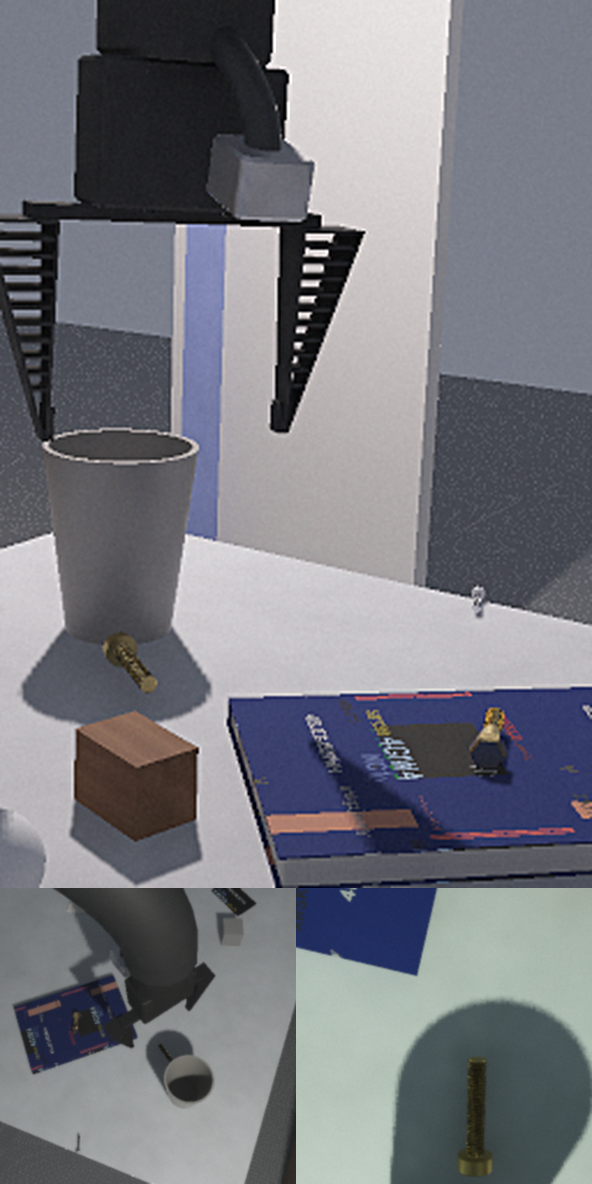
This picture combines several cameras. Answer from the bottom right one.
From the camera's point of view, is the bolt at (474, 1149) more than 4 in away?
[1] Yes
[2] No
=> [1]
Let me know the depth of the spot at (464, 1036).
[1] 63.4 in
[2] 32.7 in
[3] 8.7 in
[4] 16.9 in
=> [3]
What's the depth to the spot at (497, 1013)?
[1] 8.7 in
[2] 14.8 in
=> [1]
If you stretched a string from the bolt at (474, 1149) straight to the spot at (527, 982), how long would it be?
[1] 1.9 in
[2] 2.9 in
=> [2]
How far apart, point to point, are the spot at (326, 1069) and the spot at (404, 1027)?
[1] 0.9 in
[2] 1.5 in
=> [2]
